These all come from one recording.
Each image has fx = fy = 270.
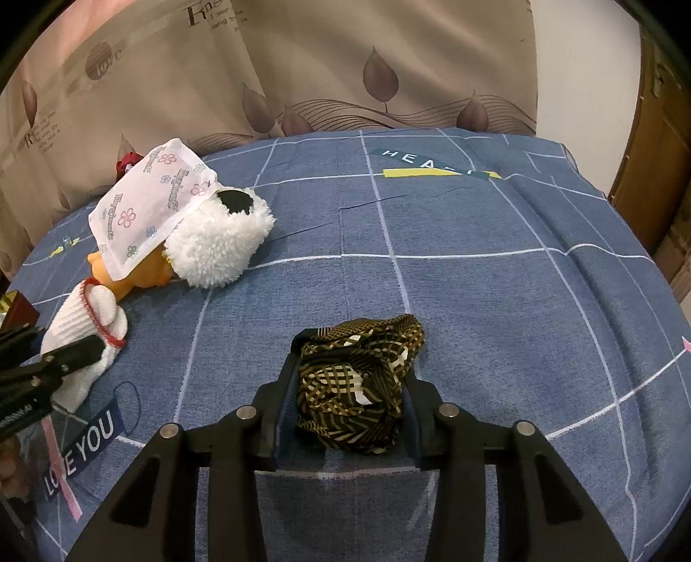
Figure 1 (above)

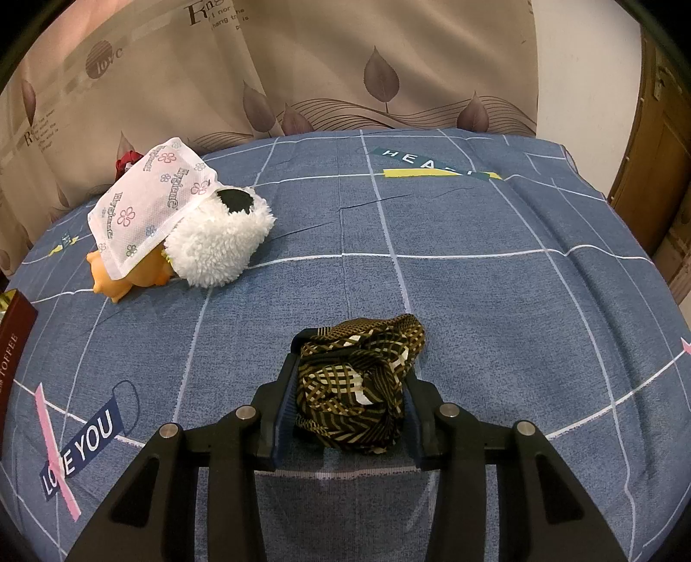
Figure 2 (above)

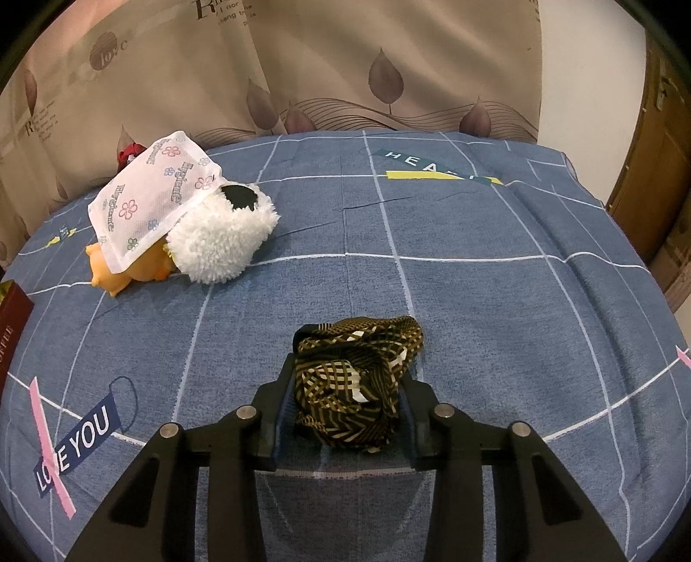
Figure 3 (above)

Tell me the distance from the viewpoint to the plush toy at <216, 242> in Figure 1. 0.141 m
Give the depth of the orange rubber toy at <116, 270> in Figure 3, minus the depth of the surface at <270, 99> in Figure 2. -0.187 m
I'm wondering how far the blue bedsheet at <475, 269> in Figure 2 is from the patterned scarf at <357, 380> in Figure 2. 0.116 m
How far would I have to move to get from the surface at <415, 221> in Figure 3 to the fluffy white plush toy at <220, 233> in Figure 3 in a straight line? 0.142 m
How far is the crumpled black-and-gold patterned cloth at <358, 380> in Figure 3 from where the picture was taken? 0.091 m
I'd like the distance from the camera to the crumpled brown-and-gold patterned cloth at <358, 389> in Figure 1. 0.092 m
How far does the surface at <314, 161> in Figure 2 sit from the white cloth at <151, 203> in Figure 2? 0.196 m
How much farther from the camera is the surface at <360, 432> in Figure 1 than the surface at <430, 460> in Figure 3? 0.027 m
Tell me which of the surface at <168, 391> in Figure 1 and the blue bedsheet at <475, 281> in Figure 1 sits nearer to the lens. The surface at <168, 391> in Figure 1
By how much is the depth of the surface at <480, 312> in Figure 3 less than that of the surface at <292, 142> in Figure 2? 0.184 m
